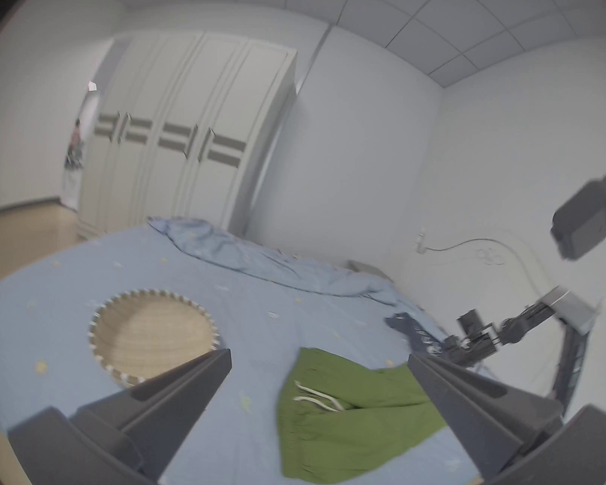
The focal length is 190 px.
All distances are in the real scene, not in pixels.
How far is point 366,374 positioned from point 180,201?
1532 millimetres

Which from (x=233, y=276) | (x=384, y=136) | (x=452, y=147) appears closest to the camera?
(x=233, y=276)

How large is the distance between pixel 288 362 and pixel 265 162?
1.716 meters

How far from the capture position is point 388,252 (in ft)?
6.695

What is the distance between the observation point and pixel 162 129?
116.3cm

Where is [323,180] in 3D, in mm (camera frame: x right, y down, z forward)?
(194, -615, 1876)

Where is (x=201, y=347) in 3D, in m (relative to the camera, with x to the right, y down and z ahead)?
(-0.242, 0.239, 0.388)

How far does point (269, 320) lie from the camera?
621mm

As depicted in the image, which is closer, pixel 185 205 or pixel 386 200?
pixel 185 205

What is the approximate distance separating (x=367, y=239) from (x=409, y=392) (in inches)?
68.68

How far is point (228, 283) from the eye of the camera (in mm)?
760

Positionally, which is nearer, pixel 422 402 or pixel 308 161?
pixel 422 402

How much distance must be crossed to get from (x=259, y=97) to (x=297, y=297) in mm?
1349

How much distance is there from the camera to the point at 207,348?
0.380m

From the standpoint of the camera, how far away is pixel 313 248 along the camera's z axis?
2.023 metres

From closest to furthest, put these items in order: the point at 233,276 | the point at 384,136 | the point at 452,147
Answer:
the point at 233,276 → the point at 452,147 → the point at 384,136

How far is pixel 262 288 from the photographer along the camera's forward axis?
82.4 centimetres

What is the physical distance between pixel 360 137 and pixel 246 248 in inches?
62.51

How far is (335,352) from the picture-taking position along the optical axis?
0.562m

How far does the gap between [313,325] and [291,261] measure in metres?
0.526

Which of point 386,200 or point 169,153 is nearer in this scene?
point 169,153

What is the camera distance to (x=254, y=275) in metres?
0.907

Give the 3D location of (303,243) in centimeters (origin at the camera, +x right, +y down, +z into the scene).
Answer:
(0.7, 1.2, 200.1)
